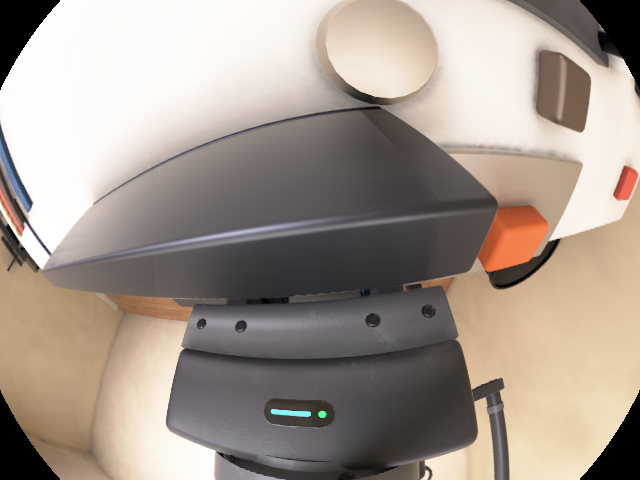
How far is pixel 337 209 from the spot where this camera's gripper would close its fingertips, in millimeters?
100

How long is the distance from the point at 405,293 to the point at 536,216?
5.87 inches

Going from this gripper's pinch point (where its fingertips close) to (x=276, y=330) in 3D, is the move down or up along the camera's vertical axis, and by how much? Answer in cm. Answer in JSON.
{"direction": "down", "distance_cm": 3.3}

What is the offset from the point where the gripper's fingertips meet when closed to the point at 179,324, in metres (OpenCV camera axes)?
(-1.774, 1.072, 2.005)

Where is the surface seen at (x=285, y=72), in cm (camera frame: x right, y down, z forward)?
(-1.7, -8.1, 7.9)

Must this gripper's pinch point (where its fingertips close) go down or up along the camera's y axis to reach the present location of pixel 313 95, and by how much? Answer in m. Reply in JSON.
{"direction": "up", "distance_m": 0.067}

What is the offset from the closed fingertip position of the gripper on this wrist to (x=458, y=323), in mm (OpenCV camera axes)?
(1114, 676, 1238)

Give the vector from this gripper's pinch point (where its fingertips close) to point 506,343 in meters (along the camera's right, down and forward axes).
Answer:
(1.025, 0.573, 0.618)

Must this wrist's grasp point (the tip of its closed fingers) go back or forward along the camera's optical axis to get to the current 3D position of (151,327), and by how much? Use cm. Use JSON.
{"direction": "forward", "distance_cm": 199.5}

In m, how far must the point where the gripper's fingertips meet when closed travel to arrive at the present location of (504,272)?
0.715

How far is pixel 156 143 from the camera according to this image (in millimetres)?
98

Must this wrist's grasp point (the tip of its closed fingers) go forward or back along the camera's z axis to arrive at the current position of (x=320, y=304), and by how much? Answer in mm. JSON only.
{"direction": "back", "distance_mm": 65}

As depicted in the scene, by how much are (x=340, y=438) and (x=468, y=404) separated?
0.111 ft

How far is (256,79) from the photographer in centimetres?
8.1

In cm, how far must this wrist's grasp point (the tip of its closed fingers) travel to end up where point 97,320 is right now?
393.0

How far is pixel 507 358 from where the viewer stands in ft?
2.338

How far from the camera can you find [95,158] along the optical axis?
9.4 centimetres

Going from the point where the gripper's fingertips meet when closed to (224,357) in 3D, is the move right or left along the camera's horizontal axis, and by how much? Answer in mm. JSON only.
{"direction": "left", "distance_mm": 30}

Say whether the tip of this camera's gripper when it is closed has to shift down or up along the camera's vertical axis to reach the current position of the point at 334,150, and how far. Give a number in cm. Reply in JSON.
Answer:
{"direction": "up", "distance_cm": 1.7}

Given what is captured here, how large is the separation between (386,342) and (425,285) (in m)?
1.713
